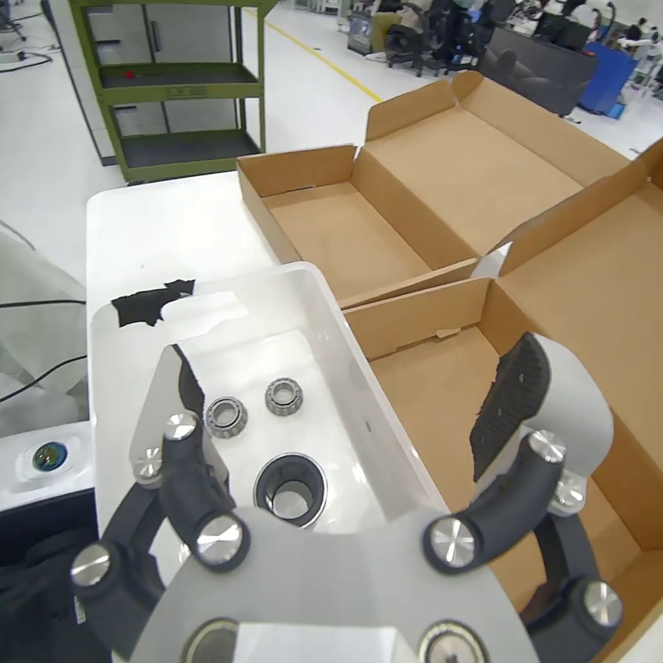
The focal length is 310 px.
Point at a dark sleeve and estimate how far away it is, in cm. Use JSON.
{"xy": [290, 488], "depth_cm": 27.6}
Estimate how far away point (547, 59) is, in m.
2.271
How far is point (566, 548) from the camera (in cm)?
7.0
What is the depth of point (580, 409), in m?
0.076
